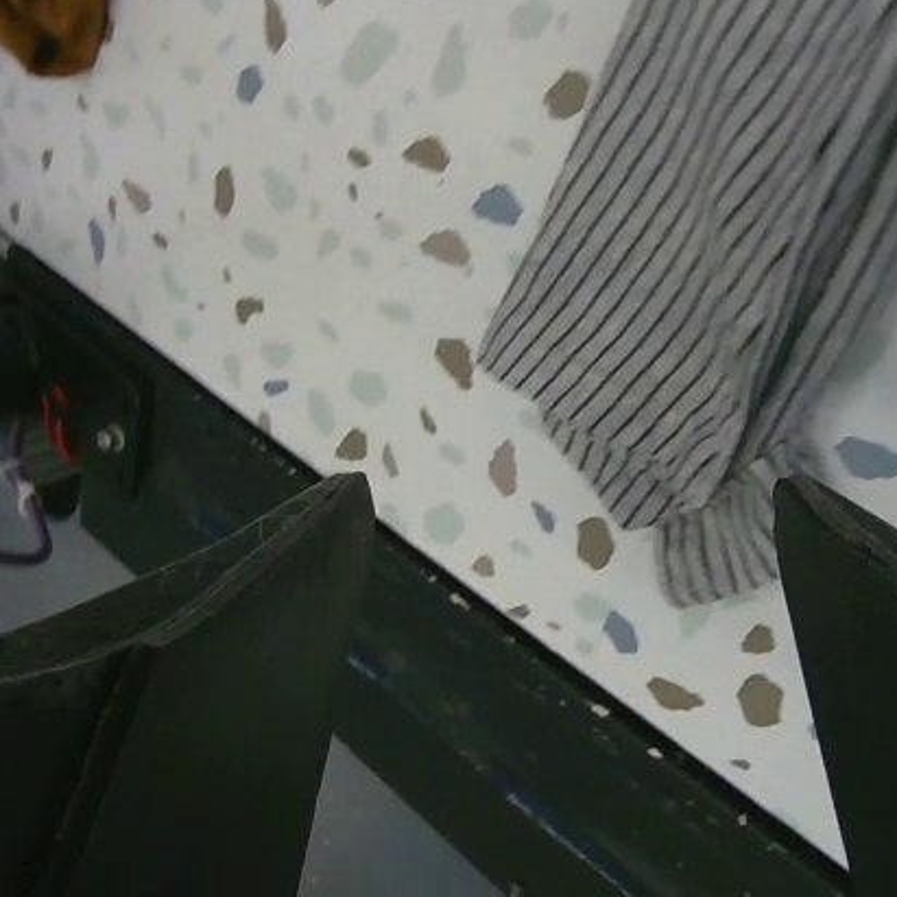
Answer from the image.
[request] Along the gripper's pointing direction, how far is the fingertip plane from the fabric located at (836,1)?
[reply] 112 millimeters
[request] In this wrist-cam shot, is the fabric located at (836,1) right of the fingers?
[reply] yes
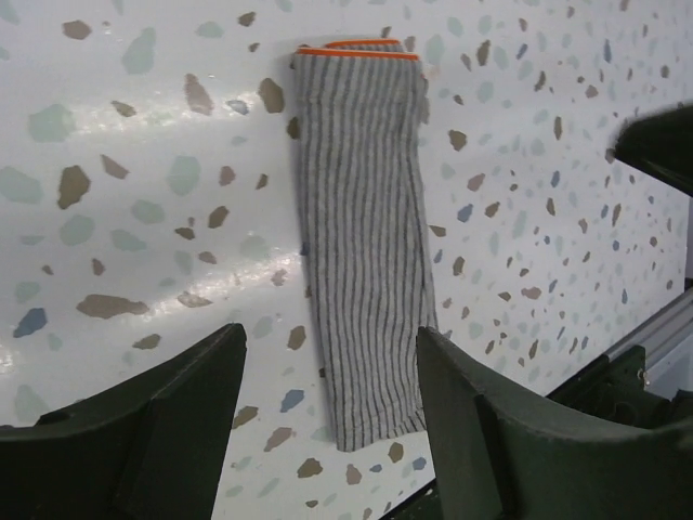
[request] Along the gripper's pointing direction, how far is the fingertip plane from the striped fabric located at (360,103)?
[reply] 164 millimeters
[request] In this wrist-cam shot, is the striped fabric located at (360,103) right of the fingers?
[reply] yes
